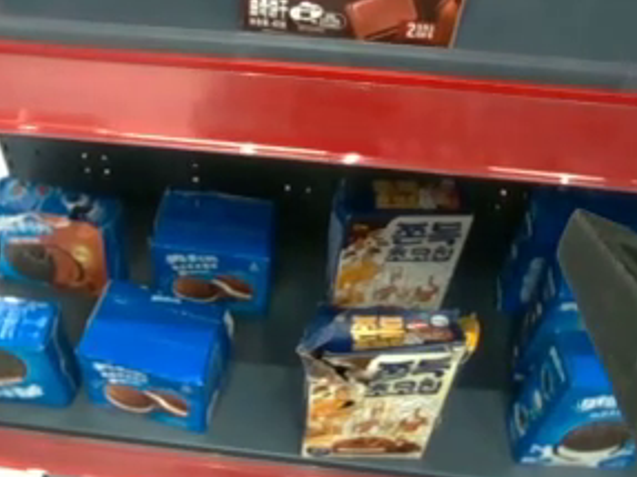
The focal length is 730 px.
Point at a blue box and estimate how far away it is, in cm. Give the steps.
Pixel: (214, 229)
Edges: (151, 244), (272, 257)
Span in the image = sqrt((272 - 151)^2 + (257 - 244)^2) = 122 px
Actual span ≈ 11.0 cm
Depth = focal length * actual span / span in the image = 730 * 11.0 / 122 = 65.8 cm
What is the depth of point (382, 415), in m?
0.566
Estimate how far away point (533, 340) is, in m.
0.608
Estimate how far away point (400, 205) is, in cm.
59.2
